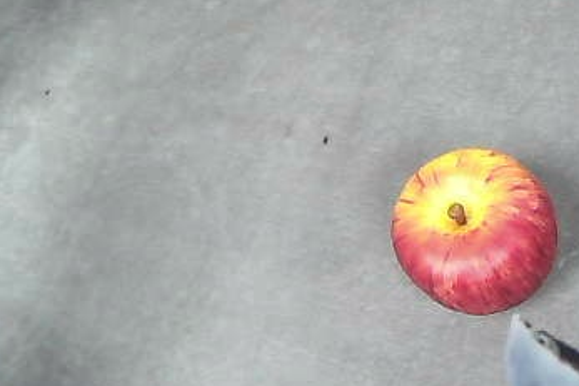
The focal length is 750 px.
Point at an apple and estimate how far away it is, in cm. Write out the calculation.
Pixel: (474, 228)
Edges: (417, 172), (535, 290)
Size in pixels = sqrt((535 - 417)^2 + (290 - 172)^2) = 167 px
Actual size ≈ 7.2 cm
Depth = focal length * actual size / size in pixels = 750 * 7.2 / 167 = 32.3 cm
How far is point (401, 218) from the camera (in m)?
0.338
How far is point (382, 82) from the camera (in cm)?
43.9
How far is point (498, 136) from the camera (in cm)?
40.0
